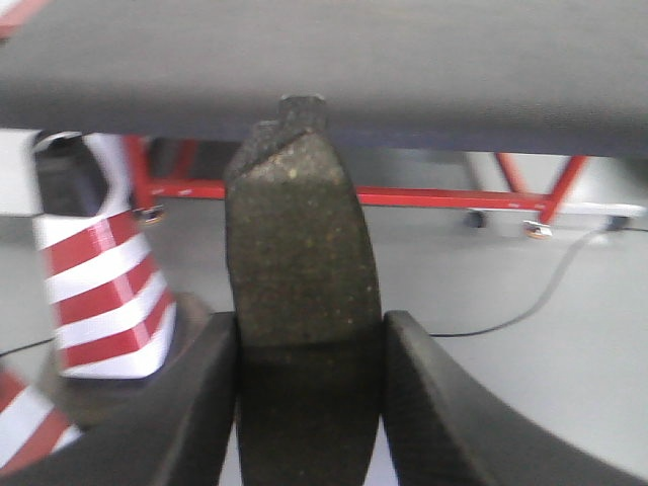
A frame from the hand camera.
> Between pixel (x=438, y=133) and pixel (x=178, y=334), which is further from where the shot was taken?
Pixel (x=178, y=334).
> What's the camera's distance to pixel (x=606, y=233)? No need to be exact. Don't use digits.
One hundred ninety-four centimetres.
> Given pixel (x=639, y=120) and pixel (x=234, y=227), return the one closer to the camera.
Pixel (x=234, y=227).
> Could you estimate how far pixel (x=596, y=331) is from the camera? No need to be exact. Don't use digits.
One hundred fifty-nine centimetres.
